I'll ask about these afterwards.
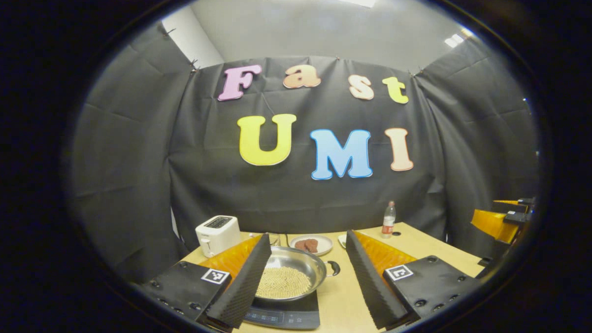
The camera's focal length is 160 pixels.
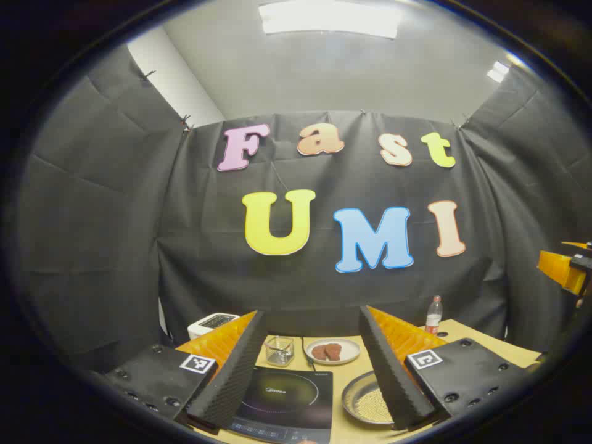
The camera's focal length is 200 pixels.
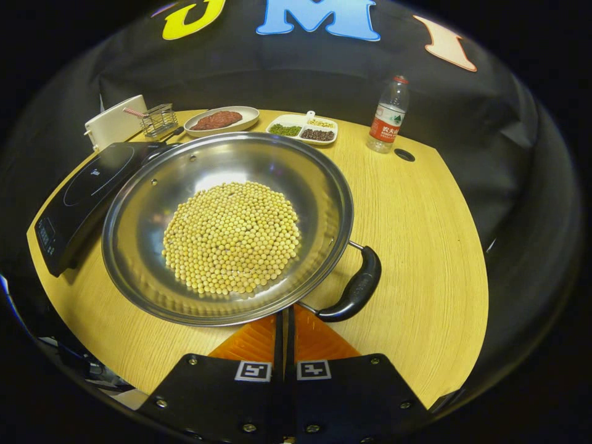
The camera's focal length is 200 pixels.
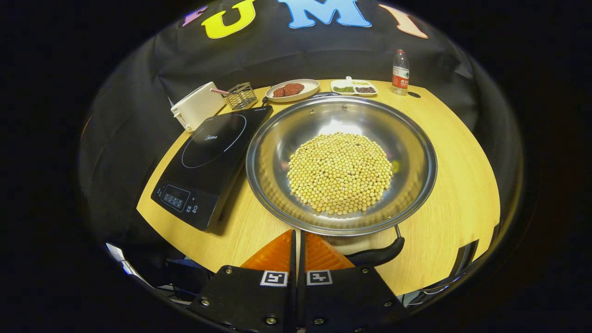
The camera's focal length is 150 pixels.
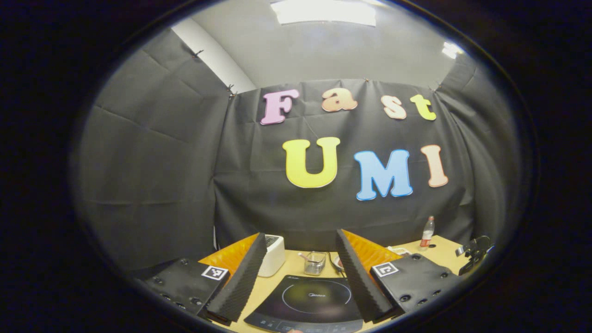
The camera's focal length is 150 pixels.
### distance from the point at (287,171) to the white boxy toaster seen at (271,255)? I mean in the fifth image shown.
57.2 centimeters

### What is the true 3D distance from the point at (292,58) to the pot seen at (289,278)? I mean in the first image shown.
151.3 centimeters

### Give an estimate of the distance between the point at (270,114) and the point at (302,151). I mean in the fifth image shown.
44.1 centimeters

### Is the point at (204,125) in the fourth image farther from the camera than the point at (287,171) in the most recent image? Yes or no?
no

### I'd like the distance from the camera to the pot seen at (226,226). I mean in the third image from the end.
21.3 centimeters

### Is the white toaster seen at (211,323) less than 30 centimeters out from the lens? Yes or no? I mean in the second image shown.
no

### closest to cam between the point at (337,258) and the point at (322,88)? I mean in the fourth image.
the point at (337,258)

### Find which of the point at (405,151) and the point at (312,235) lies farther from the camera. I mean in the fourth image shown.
the point at (405,151)

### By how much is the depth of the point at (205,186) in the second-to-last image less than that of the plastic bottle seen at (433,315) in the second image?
34.8 centimeters

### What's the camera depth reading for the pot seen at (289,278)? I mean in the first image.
38.9 centimeters

